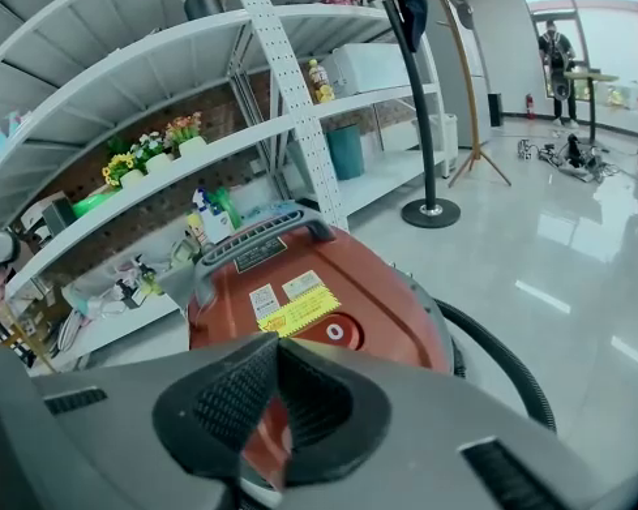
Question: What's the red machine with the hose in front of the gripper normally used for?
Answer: It looks like a vacuum cleaner, so it's for sucking up dirt from floors.

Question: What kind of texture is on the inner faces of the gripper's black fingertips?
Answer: They have a fine, grid-like mesh texture.

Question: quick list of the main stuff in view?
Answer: Red vacuum, hose, white shelves, potted flowers, bottles, black post, wooden stand, a person

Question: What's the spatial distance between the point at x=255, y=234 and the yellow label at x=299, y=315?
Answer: 8.2 centimeters

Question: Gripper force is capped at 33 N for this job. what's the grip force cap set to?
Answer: 33 N

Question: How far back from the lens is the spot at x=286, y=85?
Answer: 52.6 centimeters

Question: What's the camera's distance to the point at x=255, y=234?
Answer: 17.1 centimeters

